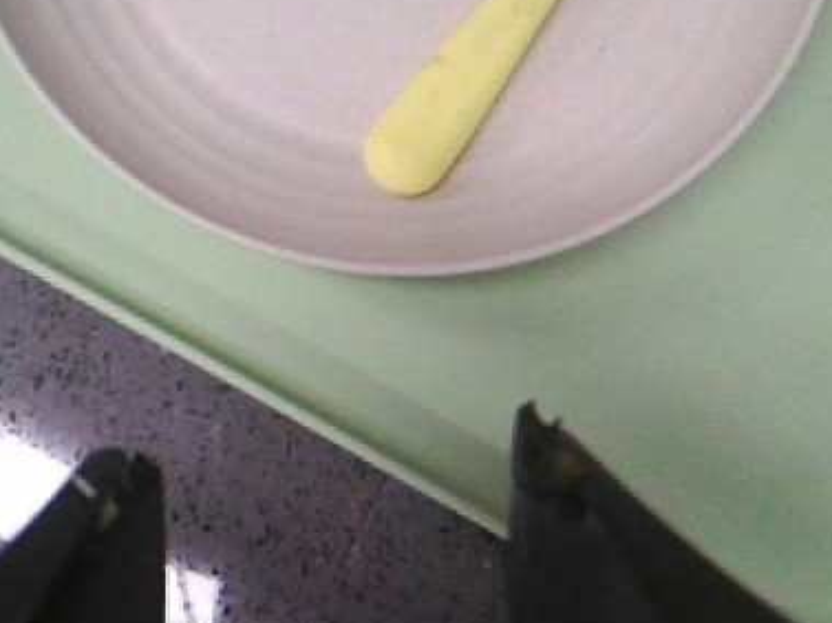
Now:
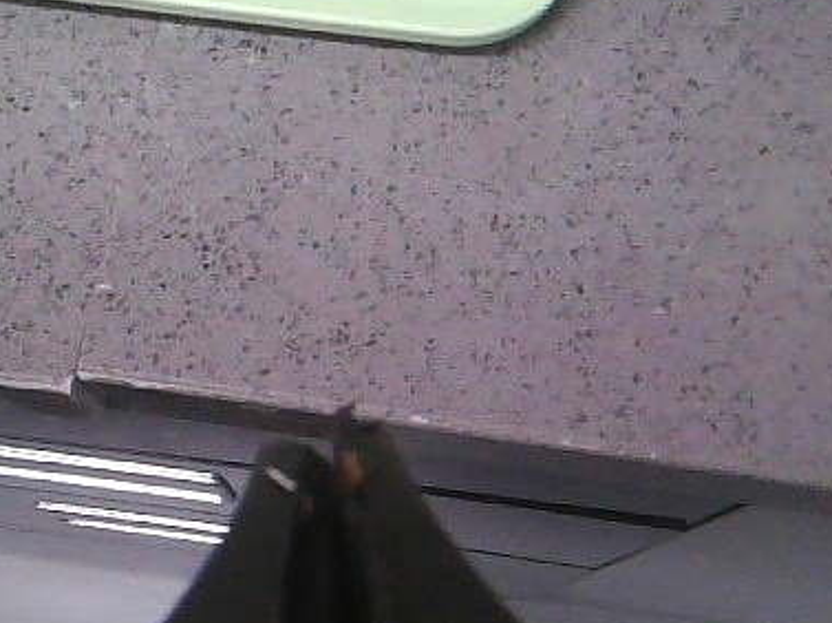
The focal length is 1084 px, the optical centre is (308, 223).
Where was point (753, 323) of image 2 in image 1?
out of view
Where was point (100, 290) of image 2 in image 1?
out of view
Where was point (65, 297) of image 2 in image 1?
out of view
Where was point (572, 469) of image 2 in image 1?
out of view
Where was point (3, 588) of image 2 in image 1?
out of view
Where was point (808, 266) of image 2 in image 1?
out of view
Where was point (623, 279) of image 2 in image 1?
out of view
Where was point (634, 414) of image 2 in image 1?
out of view
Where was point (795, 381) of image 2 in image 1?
out of view
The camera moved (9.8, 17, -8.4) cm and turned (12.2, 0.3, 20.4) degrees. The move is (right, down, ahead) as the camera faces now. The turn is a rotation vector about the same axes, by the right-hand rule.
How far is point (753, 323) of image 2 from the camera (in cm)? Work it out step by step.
Match in image 1: out of view, so can't triangulate
Estimated depth: about 29.6 cm
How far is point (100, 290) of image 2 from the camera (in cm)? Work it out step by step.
Match in image 1: out of view, so can't triangulate
Estimated depth: about 30.9 cm
